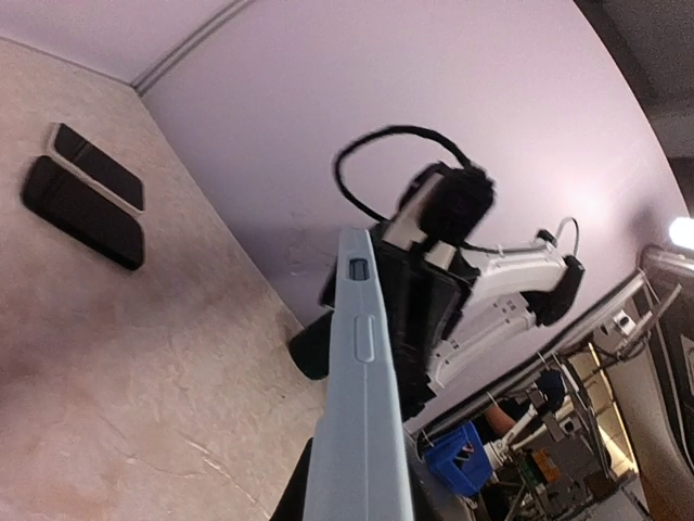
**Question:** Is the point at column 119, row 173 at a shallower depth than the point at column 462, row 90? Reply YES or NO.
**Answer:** YES

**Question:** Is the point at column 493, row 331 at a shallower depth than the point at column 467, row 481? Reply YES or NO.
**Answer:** YES

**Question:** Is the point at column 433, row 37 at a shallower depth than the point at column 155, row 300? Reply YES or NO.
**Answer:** NO

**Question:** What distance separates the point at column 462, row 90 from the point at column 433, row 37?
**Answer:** 128 millimeters

